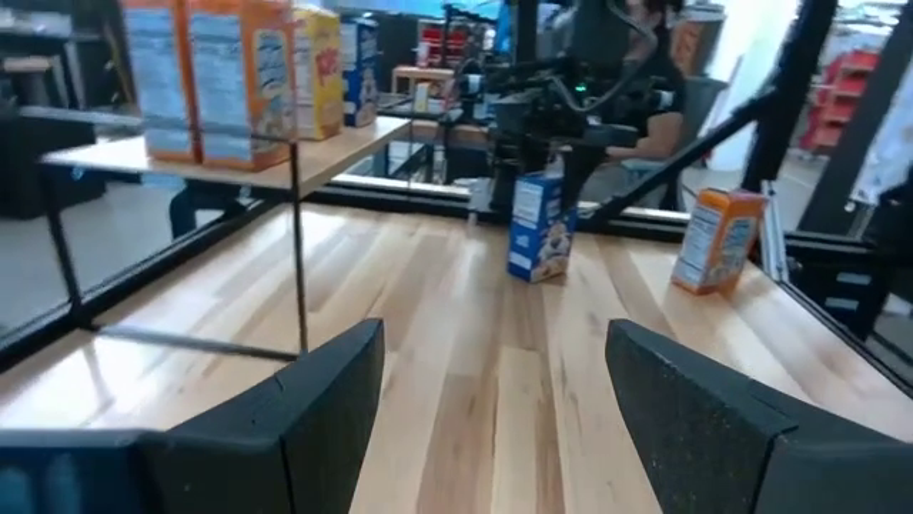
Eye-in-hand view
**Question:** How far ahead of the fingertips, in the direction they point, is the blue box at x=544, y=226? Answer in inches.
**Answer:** 16.3 in.

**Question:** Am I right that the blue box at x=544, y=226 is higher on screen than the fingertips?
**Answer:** Yes.

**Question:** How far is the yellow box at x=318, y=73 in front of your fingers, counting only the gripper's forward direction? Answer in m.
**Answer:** 0.392 m.

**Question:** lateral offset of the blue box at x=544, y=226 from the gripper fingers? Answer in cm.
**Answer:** Right by 8.4 cm.

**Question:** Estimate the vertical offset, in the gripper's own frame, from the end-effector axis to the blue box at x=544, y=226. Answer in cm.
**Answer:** Down by 8.7 cm.

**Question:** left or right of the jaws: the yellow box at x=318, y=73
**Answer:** Left.

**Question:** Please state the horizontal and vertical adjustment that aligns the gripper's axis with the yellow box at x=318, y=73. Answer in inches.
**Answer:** Left by 5.9 in; up by 2.9 in.

